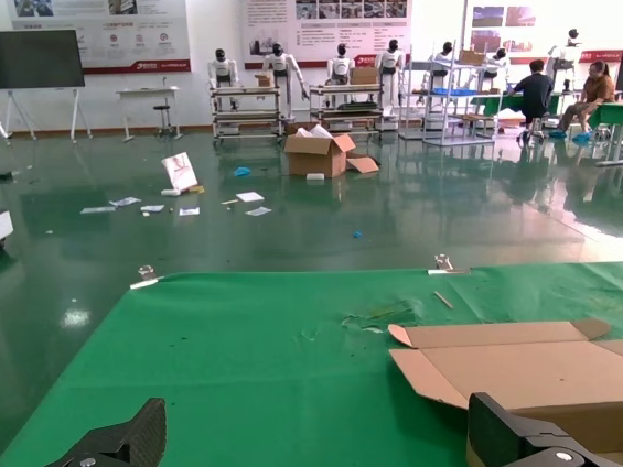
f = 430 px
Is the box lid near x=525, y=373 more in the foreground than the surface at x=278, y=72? Yes.
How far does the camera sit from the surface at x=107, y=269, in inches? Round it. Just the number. 94
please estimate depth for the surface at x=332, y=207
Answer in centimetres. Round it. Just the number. 345
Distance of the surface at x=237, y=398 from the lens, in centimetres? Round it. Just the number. 52
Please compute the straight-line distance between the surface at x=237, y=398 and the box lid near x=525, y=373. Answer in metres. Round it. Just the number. 0.34
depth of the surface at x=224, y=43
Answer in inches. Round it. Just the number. 220
